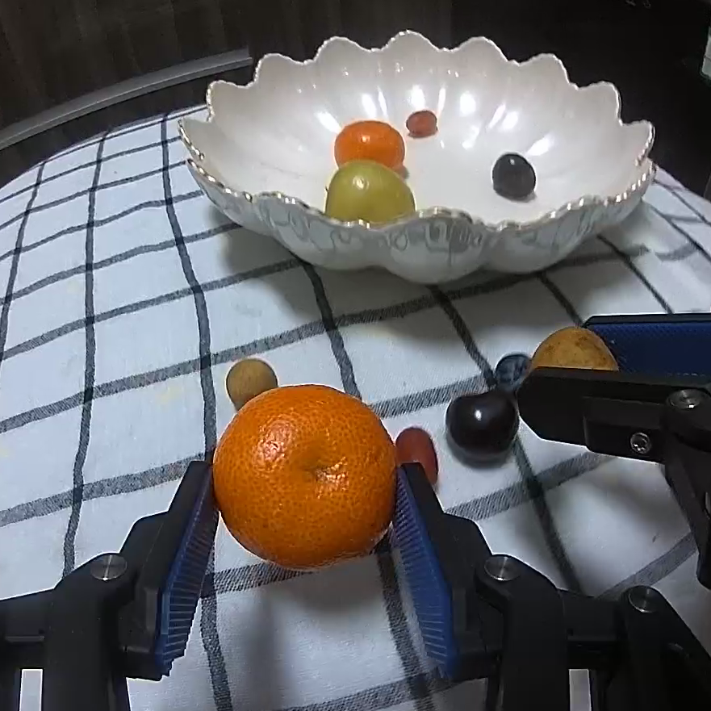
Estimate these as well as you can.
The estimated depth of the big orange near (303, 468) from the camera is 105 millimeters.
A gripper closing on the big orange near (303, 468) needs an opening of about 42 millimeters.
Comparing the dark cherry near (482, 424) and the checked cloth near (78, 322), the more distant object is the checked cloth.
